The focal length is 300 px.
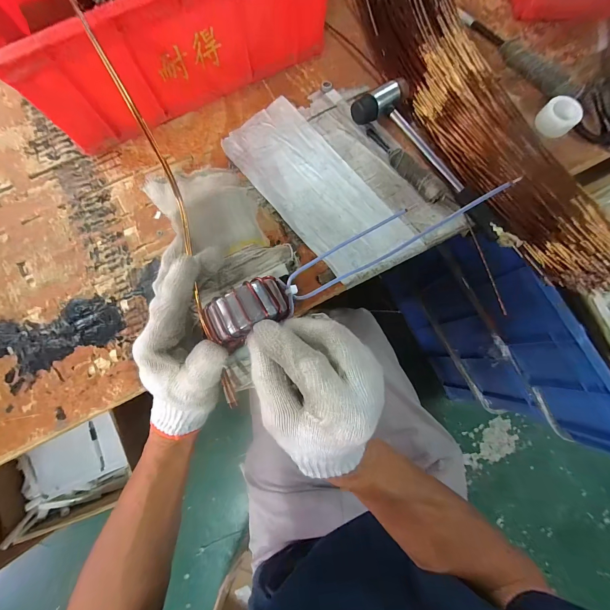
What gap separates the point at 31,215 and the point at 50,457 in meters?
0.724

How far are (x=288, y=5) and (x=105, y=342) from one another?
47.3 cm

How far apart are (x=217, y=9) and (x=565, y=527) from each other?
180.0cm

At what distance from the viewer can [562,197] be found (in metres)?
0.373

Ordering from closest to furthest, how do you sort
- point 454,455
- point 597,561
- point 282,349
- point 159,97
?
1. point 282,349
2. point 159,97
3. point 454,455
4. point 597,561

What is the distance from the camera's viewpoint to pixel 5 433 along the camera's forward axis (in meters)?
0.358

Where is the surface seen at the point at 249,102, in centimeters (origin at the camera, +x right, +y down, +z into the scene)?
(-8.1, -29.6, 44.3)

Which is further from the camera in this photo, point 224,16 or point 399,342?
point 399,342

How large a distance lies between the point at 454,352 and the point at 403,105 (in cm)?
72.1

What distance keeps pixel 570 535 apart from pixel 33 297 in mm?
1770

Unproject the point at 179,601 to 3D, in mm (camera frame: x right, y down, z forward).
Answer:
(-418, 988, 1012)

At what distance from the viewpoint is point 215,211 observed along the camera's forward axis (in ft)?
0.940

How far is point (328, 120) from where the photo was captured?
0.433m

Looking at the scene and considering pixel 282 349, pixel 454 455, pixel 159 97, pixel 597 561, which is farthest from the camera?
pixel 597 561

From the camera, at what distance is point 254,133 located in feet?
1.419

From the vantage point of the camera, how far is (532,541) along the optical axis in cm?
106.2

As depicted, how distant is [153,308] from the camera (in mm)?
235

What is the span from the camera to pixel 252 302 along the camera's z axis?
0.695ft

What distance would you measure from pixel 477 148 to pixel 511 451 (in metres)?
1.185

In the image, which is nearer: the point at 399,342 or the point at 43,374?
the point at 43,374

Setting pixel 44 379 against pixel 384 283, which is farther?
pixel 384 283

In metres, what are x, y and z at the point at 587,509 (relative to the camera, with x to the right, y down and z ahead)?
(1.046, 0.757, 1.125)

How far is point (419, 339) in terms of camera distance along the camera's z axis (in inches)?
44.48
